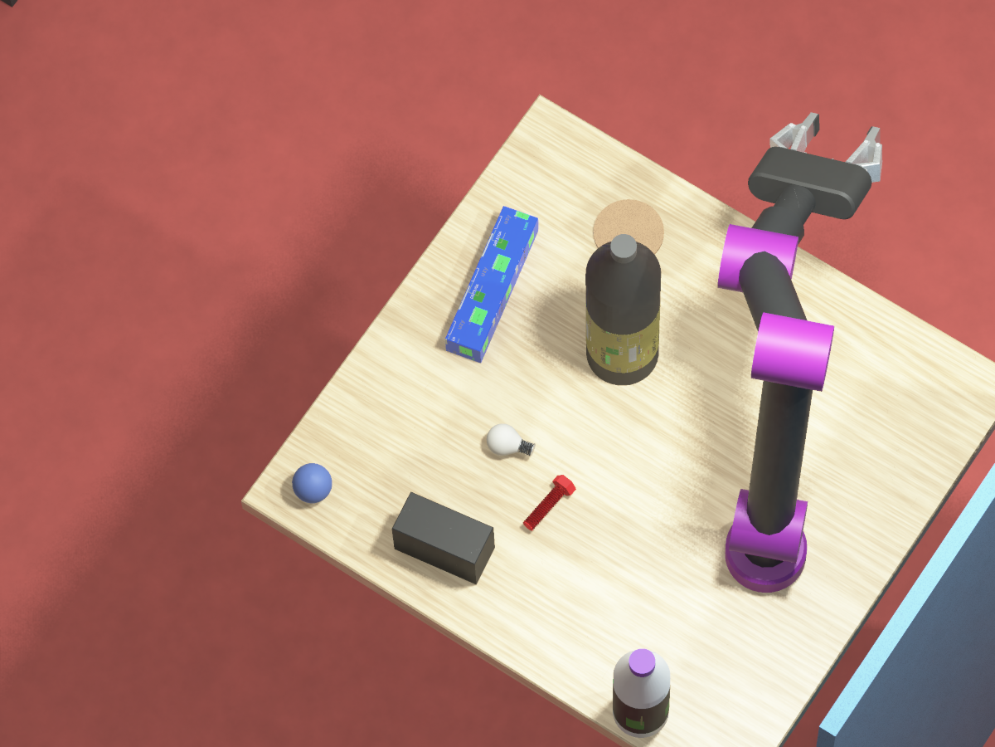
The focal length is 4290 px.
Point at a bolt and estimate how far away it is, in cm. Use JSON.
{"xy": [550, 500], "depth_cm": 510.5}
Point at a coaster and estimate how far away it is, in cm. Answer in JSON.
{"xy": [629, 222], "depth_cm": 525.9}
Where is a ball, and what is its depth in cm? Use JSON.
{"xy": [312, 483], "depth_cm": 509.1}
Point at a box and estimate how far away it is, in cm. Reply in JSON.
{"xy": [492, 284], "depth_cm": 519.4}
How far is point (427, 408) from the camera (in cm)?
517.4
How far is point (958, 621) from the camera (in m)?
4.89
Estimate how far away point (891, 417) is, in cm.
515.6
